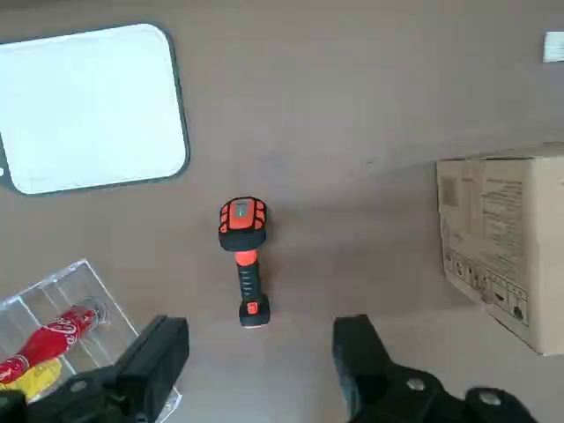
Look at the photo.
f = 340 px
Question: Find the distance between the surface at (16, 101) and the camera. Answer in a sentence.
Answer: From where the picture was taken, the surface at (16, 101) is about 551 mm away.

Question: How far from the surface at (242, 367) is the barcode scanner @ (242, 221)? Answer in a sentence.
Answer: The direct distance between the barcode scanner @ (242, 221) and the surface at (242, 367) works out to 288 mm.

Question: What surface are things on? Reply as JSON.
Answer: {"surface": "plain grey-brown tabletop"}

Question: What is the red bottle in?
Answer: The red bottle is in a clear plastic container.

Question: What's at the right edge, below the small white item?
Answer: A cardboard box

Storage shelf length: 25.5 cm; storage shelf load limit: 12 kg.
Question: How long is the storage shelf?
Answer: The storage shelf is 25.5 cm long.

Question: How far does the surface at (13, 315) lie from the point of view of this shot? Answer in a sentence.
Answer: The surface at (13, 315) appears at a camera distance of 599 mm.

